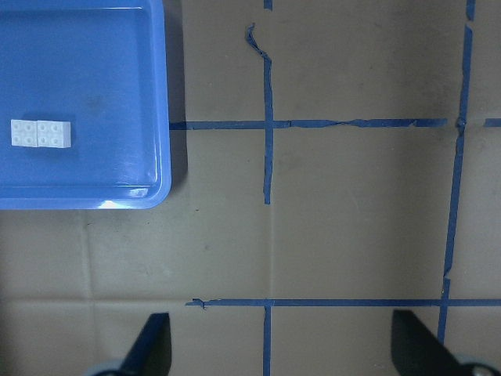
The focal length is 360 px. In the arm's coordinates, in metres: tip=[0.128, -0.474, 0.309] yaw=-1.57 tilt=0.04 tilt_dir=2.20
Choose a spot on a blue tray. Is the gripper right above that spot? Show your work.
Blue tray: pixel (82, 62)
Where the gripper would land: (270, 204)
Offset right in the picture ~ -0.229 m
Offset up in the picture ~ 0.182 m
Picture right, in the arm's axes = (cos(yaw), sin(yaw)) = (cos(-1.57), sin(-1.57)) = (0.001, -1.000)
Picture up, in the arm's axes = (-sin(yaw), cos(yaw)) = (1.000, 0.001)
Move = offset right * picture right + offset up * picture up = -0.229 * (0.001, -1.000) + 0.182 * (1.000, 0.001) = (0.182, 0.229) m
Target = tip + move = (0.128, -0.474) + (0.182, 0.229) = (0.310, -0.245) m
Distance to move = sqrt(0.182**2 + 0.229**2) = 0.293 m
Lined up (within 0.02 m)? 0.293 >= 0.02, so no
